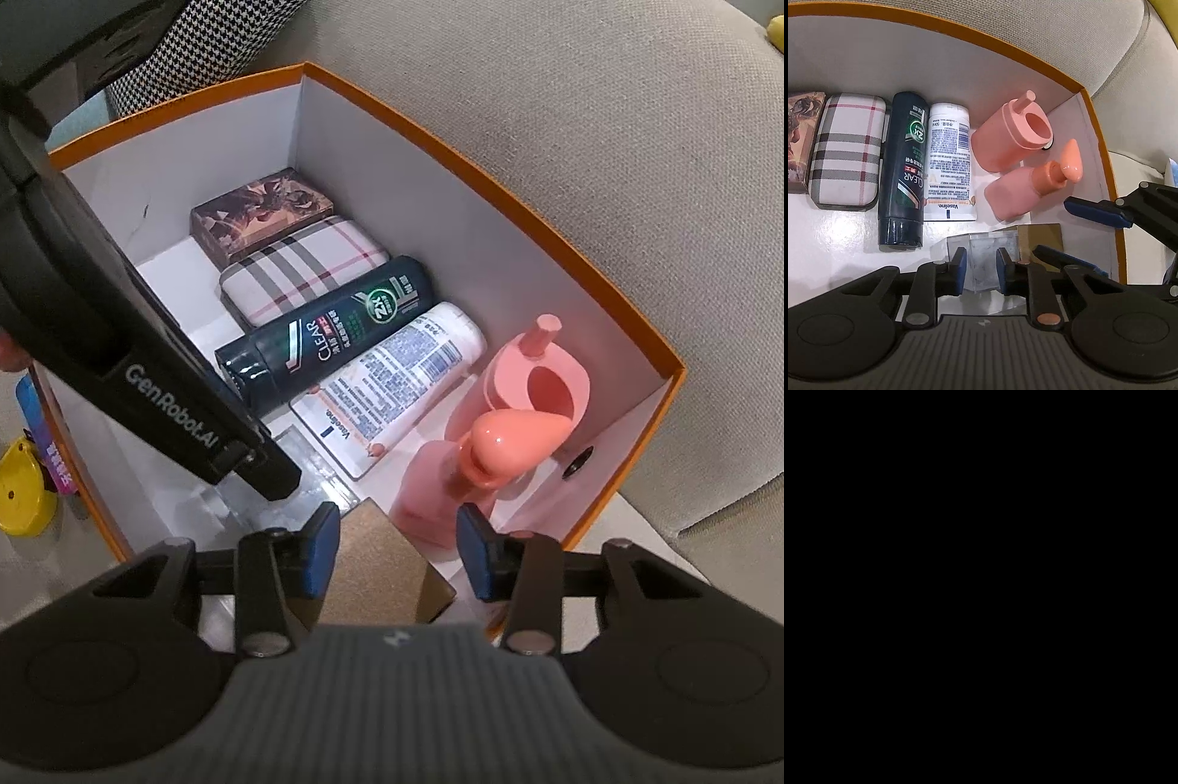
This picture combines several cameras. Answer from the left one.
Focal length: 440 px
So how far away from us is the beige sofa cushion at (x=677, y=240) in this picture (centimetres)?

20.6 cm.

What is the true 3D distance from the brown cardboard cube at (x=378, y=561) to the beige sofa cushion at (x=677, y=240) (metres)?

About 0.227 m, straight-line.

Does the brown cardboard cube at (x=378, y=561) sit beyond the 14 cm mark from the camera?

Yes.

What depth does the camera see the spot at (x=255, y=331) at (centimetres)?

Somewhere near 23.5 cm.

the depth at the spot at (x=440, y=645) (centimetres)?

The camera is 5.4 cm from the spot at (x=440, y=645).

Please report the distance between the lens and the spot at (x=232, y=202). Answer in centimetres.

About 28.4 cm.

